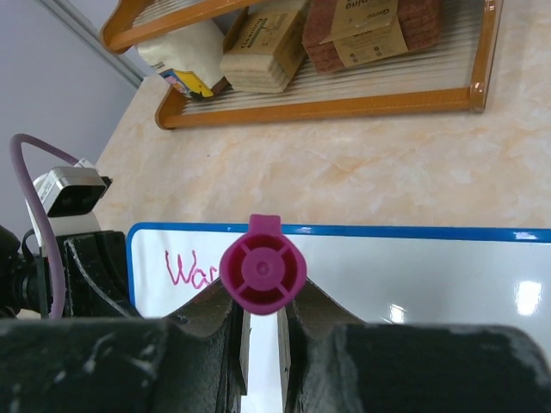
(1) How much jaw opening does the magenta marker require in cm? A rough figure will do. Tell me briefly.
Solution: roughly 2 cm
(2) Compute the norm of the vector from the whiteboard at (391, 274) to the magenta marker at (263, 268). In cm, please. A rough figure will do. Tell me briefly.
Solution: Somewhere around 12 cm.
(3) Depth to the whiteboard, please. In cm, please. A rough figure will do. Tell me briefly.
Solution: About 17 cm.
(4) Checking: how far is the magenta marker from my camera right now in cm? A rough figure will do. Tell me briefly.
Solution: Close to 7 cm.
